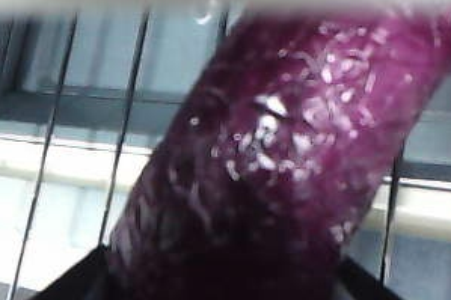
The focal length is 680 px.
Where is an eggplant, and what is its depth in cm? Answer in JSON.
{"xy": [276, 151], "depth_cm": 10.0}
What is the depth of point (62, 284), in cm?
10.9
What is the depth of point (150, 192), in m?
0.109
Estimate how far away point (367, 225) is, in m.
0.182
